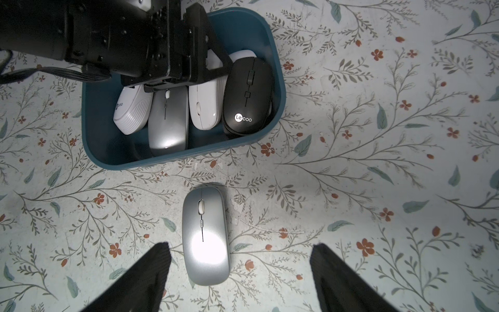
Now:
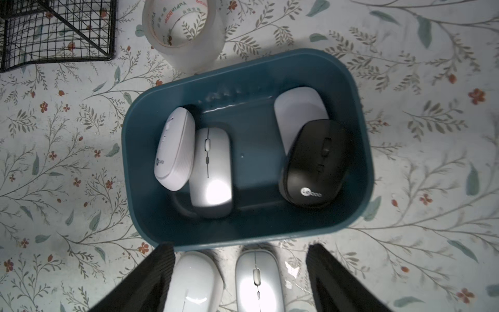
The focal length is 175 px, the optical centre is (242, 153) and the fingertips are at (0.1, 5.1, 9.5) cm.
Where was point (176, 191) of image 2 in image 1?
[133, 138]
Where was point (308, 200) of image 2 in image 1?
[242, 127]
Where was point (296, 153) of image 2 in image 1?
[228, 85]
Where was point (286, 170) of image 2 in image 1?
[222, 102]
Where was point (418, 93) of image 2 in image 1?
[334, 54]
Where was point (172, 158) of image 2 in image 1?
[130, 100]
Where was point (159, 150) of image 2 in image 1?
[119, 97]
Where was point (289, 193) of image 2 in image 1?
[227, 123]
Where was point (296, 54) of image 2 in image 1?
[226, 11]
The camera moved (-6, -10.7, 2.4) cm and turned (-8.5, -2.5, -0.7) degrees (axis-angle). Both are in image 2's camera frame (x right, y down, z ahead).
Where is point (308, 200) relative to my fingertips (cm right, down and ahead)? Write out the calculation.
In image 1: (242, 127)
Lens distortion: small
With the camera's turn undone = (242, 127) rotated by (8.5, 2.5, 0.7) degrees = (250, 100)
Disparity in y = 100 - 200 = -100 px
Pixels from centre = 100 - 153 = -53 px
Depth = (focal length * move down - pixels from centre * move ahead) / disparity = (175 * (-10.7) - (-53) * 2.4) / (-100) = (-1872.5 - (-127.2)) / (-100) = -1745.3 / (-100) = 17.5 cm
Right of the camera ≈ 6.6 cm
Down from the camera ≈ 4.4 cm
From the fingertips = (right, down, depth) - fingertips = (6.6, 4.4, 17.5) - (0.1, 5.1, 9.5) = (6.5, -0.7, 8.0) cm
If I closed now, would that point be between the fingertips? no
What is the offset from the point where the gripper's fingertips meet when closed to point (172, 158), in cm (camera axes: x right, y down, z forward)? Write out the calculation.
In image 1: (130, 100)
Lens distortion: small
With the camera's turn undone = (130, 100) rotated by (8.5, 2.5, 0.7) degrees = (135, 71)
Disparity in y = 71 - 158 = -87 px
Pixels from centre = 71 - 153 = -82 px
Depth = (focal length * move down - pixels from centre * move ahead) / disparity = (175 * (-10.7) - (-82) * 2.4) / (-87) = (-1872.5 - (-196.8)) / (-87) = -1675.7 / (-87) = 19.3 cm
Right of the camera = (x - centre x) * depth / focal length = (172 - 242) * 19.3 / 175 = -7.7 cm
Down from the camera = (y - centre y) * depth / focal length = (158 - 153) * 19.3 / 175 = 0.6 cm
From the fingertips = (right, down, depth) - fingertips = (-7.7, 0.6, 19.3) - (0.1, 5.1, 9.5) = (-7.8, -4.5, 9.8) cm
If I closed now, would that point be between the fingertips? no
